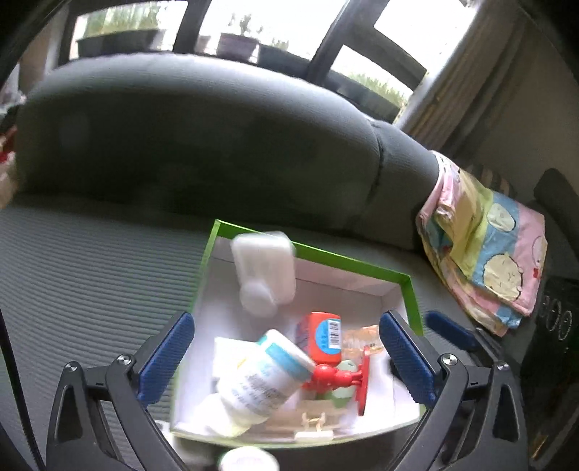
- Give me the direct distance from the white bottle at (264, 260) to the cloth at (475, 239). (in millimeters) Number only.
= 689
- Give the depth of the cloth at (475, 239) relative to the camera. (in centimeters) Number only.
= 52.2
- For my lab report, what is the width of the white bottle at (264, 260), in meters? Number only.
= 0.060
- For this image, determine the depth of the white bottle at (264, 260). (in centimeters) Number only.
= 22.3
